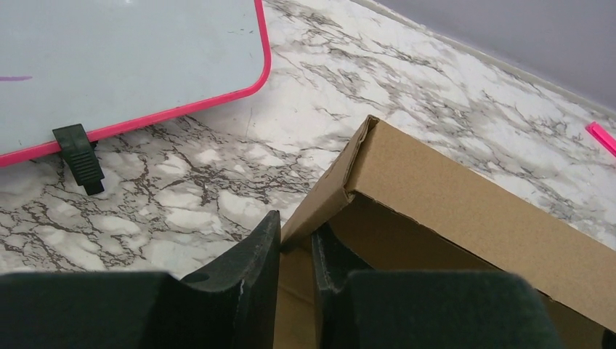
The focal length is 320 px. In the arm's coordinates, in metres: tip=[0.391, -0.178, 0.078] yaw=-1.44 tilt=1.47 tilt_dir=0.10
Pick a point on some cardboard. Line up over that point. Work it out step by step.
Cardboard: pixel (420, 214)
Going straight down, the gripper lands at: (295, 218)
Offset right in the image ≈ 0.017 m
Offset up in the image ≈ -0.026 m
Image right, in the arm's axes = (cos(yaw), sin(yaw)) = (cos(-1.44), sin(-1.44)) = (0.130, -0.991)
Image up, in the arm's axes = (-sin(yaw), cos(yaw)) = (0.991, 0.130)
Move = offset right · image right + offset up · image up = 0.017 · (0.130, -0.991) + (-0.026) · (0.991, 0.130) = (-0.024, -0.020) m
Goal = tip + move = (0.391, -0.178) + (-0.024, -0.020) = (0.367, -0.198) m
Distance to move = √((-0.024)² + (-0.020)²) = 0.031 m
Lined up already (within 0.02 m)? 0.031 ≥ 0.02, so no
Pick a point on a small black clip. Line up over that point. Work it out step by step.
Small black clip: pixel (78, 155)
Going straight down, the gripper lands at: (295, 218)
Offset right in the image ≈ -0.109 m
Offset up in the image ≈ 0.032 m
Image right, in the arm's axes = (cos(yaw), sin(yaw)) = (cos(-1.44), sin(-1.44)) = (0.130, -0.991)
Image up, in the arm's axes = (-sin(yaw), cos(yaw)) = (0.991, 0.130)
Move = offset right · image right + offset up · image up = -0.109 · (0.130, -0.991) + 0.032 · (0.991, 0.130) = (0.018, 0.112) m
Goal = tip + move = (0.391, -0.178) + (0.018, 0.112) = (0.409, -0.066) m
Distance to move = √(0.018² + 0.112²) = 0.113 m
Lined up already (within 0.02 m)? 0.113 ≥ 0.02, so no
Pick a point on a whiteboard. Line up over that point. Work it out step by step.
Whiteboard: pixel (116, 65)
Going straight down, the gripper lands at: (295, 218)
Offset right in the image ≈ -0.103 m
Offset up in the image ≈ 0.081 m
Image right, in the arm's axes = (cos(yaw), sin(yaw)) = (cos(-1.44), sin(-1.44)) = (0.130, -0.991)
Image up, in the arm's axes = (-sin(yaw), cos(yaw)) = (0.991, 0.130)
Move = offset right · image right + offset up · image up = -0.103 · (0.130, -0.991) + 0.081 · (0.991, 0.130) = (0.067, 0.113) m
Goal = tip + move = (0.391, -0.178) + (0.067, 0.113) = (0.458, -0.065) m
Distance to move = √(0.067² + 0.113²) = 0.131 m
Lined up already (within 0.02 m)? 0.131 ≥ 0.02, so no
